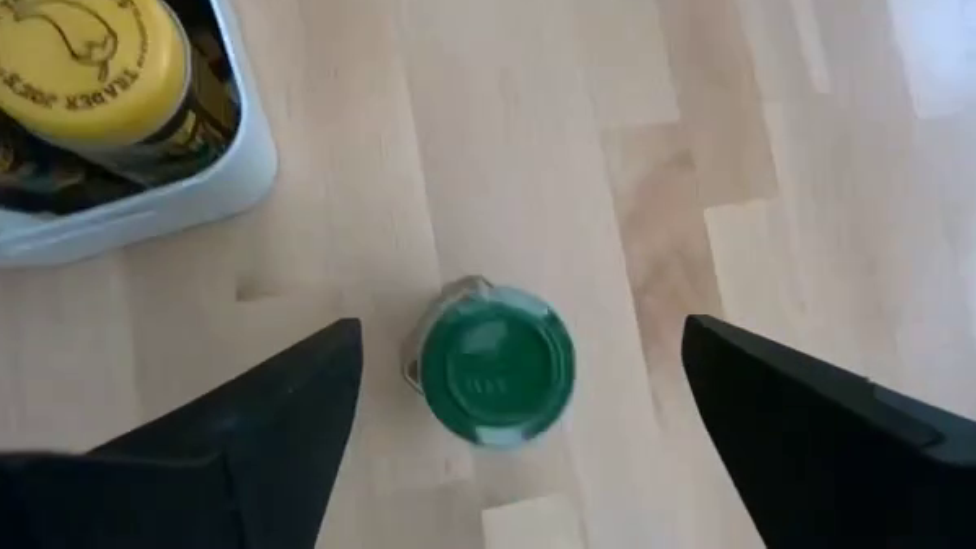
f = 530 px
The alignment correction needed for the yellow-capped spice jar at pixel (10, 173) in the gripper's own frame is 15.0 centimeters left and 2.2 centimeters up.
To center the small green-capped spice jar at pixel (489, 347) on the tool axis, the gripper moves 0.4 centimeters left and 2.0 centimeters down.
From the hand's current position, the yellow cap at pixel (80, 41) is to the left.
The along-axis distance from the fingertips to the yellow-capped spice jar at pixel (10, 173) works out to 6.3 centimeters.
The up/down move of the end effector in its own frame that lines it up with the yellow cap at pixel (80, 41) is 6.0 centimeters up.
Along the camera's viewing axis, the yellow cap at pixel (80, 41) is 13.5 centimeters out.
